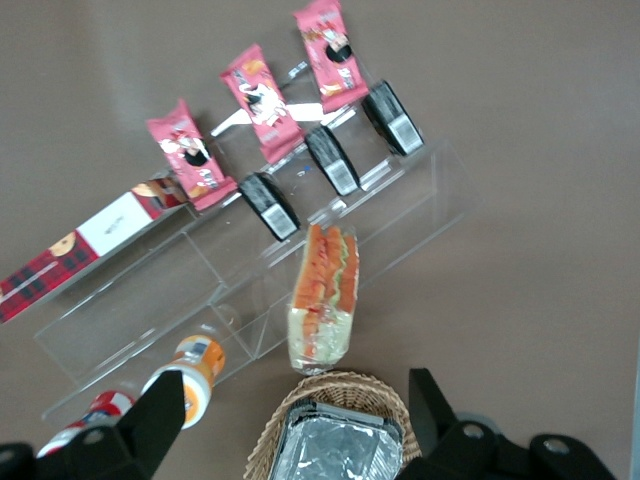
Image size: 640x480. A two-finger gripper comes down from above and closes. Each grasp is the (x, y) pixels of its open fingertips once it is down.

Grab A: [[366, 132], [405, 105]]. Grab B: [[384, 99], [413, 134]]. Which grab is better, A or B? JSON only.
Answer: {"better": "A", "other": "too_narrow"}

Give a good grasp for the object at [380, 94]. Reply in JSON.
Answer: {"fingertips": [[370, 138], [410, 111]]}

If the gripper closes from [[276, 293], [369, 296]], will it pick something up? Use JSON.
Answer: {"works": true}

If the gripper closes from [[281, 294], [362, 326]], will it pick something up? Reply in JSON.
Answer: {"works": true}

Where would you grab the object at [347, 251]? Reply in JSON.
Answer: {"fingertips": [[276, 325], [362, 335]]}

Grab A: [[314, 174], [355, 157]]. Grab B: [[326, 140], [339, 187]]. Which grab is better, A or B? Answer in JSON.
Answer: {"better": "A", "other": "too_narrow"}

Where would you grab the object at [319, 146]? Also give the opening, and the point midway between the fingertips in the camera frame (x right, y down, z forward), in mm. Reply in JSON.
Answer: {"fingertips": [[313, 177], [353, 150]], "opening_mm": 50, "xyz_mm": [10, -81, 408]}

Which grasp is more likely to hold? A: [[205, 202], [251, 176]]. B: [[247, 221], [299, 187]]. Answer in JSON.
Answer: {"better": "B", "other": "finger_hits_object"}

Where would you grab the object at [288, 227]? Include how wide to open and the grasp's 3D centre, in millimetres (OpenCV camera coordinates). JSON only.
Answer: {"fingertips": [[254, 219], [292, 189]], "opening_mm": 53, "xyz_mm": [-55, -38, 414]}

